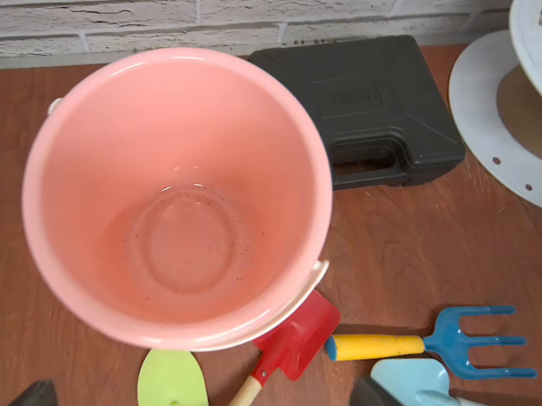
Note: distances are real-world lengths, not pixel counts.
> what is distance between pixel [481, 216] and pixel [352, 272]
~19.1 cm
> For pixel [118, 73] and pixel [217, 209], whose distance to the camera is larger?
pixel [217, 209]
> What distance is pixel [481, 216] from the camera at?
~46.8 cm
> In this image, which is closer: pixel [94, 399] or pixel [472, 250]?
pixel [94, 399]
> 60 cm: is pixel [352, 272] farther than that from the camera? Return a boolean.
false
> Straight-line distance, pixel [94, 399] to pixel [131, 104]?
~29.6 cm
